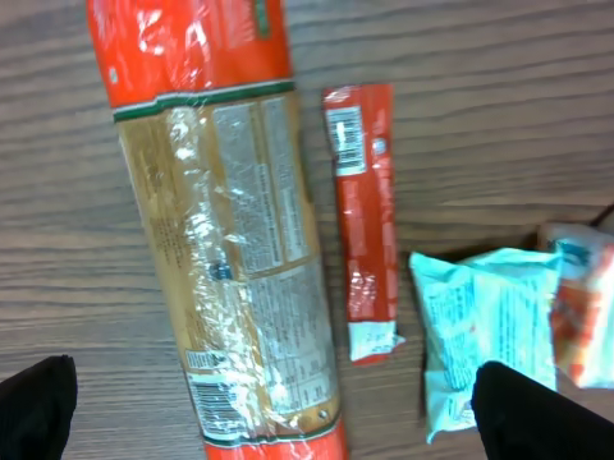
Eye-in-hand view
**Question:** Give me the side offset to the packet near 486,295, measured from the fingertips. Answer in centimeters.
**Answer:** Should be 10.8cm right.

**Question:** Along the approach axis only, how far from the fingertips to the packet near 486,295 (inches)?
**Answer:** About 4.3in.

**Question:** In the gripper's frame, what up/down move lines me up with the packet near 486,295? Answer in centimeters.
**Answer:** It's 4.9cm down in the gripper's frame.

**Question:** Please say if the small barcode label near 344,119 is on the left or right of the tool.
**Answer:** Right, as far as I can tell.

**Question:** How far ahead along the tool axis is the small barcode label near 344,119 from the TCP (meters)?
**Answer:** Roughly 0.134m ahead of the tips.

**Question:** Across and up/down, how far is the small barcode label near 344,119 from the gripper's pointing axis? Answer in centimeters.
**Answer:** The gripper should go 3.2cm right and 3.6cm up.

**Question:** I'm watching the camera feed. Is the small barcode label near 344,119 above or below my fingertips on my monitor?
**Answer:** The small barcode label near 344,119 appears above the fingertips in the camera image.

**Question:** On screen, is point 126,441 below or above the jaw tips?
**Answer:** In the picture, point 126,441 is below the jaw tips.

